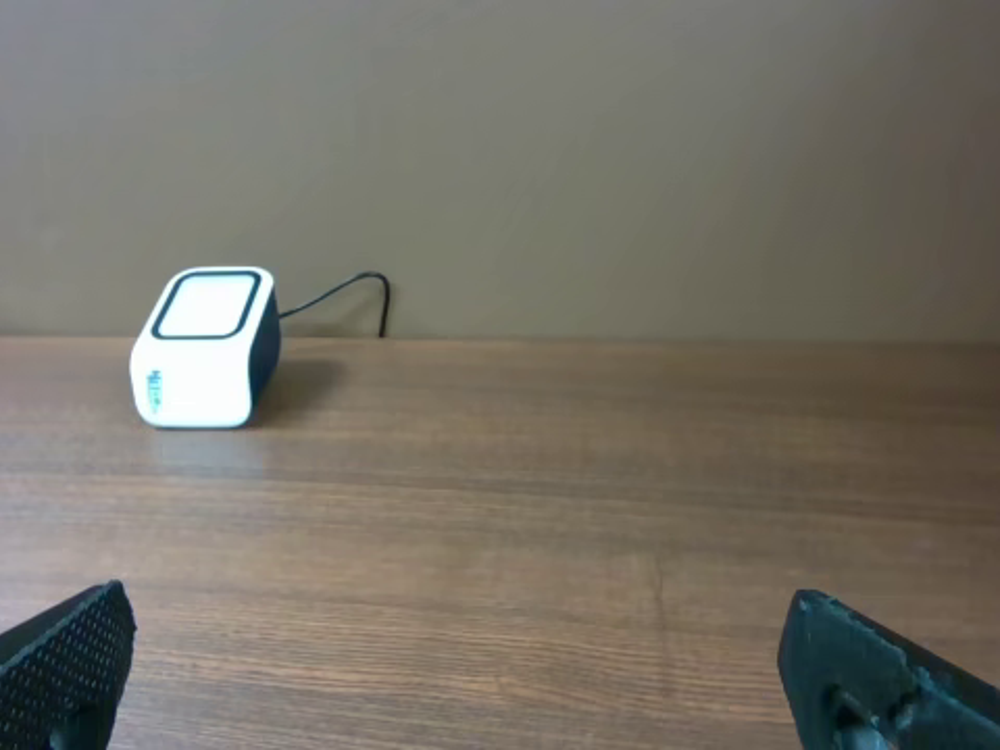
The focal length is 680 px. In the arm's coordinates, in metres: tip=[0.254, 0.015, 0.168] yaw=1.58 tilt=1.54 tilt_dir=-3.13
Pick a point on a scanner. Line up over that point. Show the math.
Scanner: at (207, 346)
Where the gripper would land: below the picture
Gap right in the picture ≈ -0.185 m
Gap up in the picture ≈ 0.373 m
Picture right, in the arm's axes = (cos(yaw), sin(yaw)) = (cos(1.58), sin(1.58)) = (-0.009, 1.000)
Picture up, in the arm's axes = (-sin(yaw), cos(yaw)) = (-1.000, -0.009)
Move = gap right × picture right + gap up × picture up = -0.185 × (-0.009, 1.000) + 0.373 × (-1.000, -0.009) = (-0.371, -0.188) m
New position = tip + move = (0.254, 0.015) + (-0.371, -0.188) = (-0.117, -0.173) m
Distance to move = √((-0.371)² + (-0.188)²) = 0.416 m
Lined up to begin with (within 0.02 m)? 0.416 ≥ 0.02, so no
